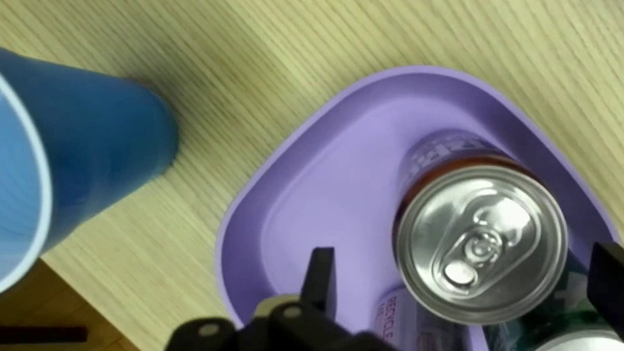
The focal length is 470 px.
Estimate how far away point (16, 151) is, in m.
0.221
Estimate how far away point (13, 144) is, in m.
0.220
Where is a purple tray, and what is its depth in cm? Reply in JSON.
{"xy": [316, 200], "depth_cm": 26.1}
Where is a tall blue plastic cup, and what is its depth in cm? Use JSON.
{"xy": [66, 132], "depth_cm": 15.7}
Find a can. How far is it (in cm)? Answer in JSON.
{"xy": [480, 232], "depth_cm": 15.0}
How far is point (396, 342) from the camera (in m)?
0.208
